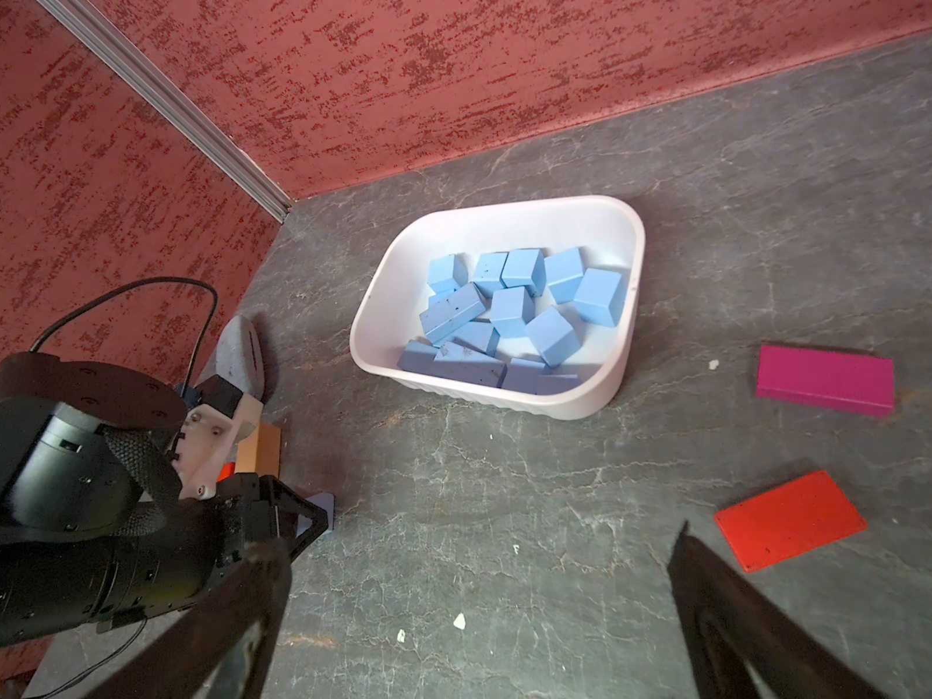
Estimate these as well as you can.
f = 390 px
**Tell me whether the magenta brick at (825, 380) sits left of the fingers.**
No

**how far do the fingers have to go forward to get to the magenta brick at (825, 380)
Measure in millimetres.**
133 mm

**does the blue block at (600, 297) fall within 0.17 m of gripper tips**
No

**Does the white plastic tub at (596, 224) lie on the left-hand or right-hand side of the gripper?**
Right

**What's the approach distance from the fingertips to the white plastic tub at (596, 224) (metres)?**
0.263 m

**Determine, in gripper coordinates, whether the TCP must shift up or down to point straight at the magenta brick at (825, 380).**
Down

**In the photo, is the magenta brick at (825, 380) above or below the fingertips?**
Above

